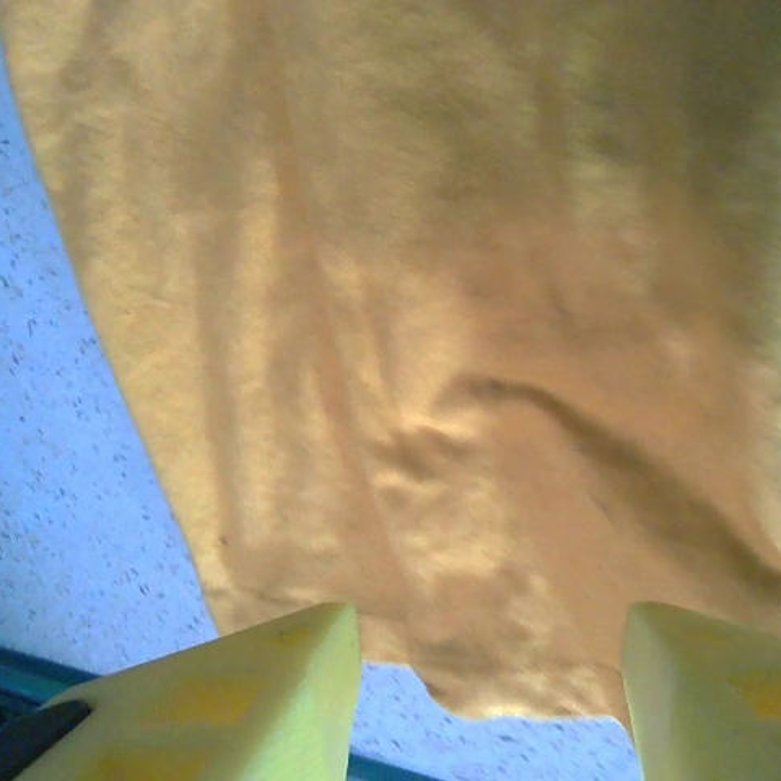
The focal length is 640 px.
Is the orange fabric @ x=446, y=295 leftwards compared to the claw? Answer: yep
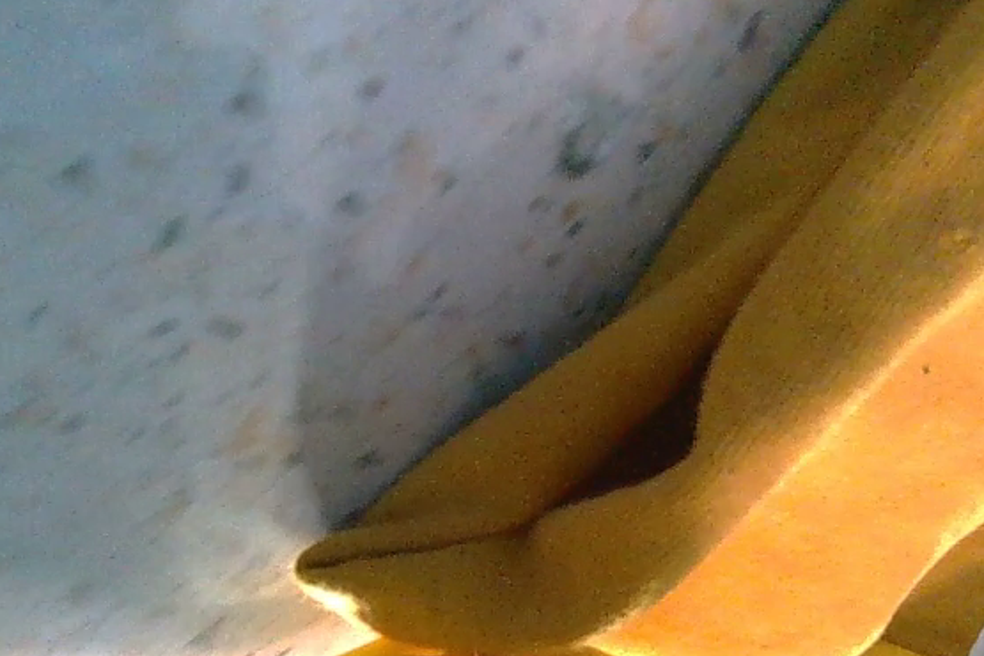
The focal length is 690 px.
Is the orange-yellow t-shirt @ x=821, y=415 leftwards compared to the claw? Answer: nope
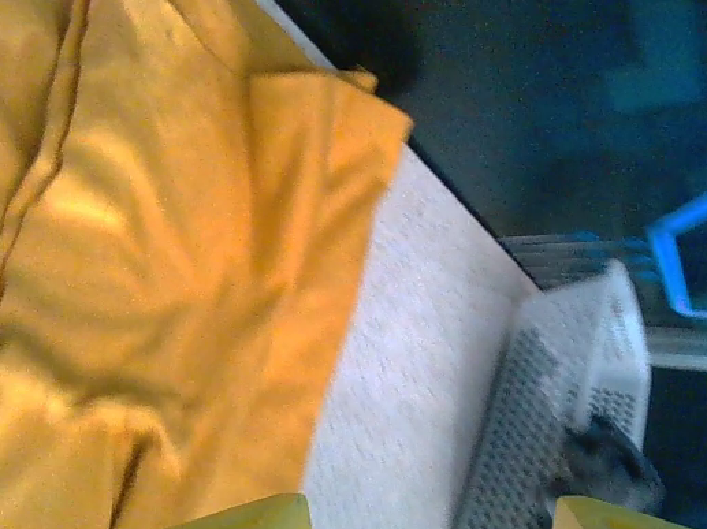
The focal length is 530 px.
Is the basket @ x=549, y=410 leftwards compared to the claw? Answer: nope
